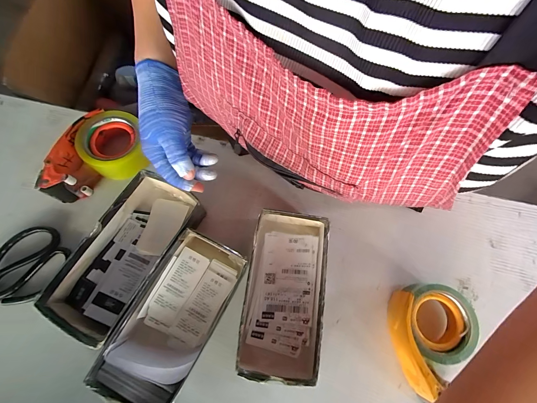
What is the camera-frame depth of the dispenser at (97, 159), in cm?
42.3
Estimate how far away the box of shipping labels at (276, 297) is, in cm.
36.8
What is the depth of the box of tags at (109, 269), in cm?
37.5
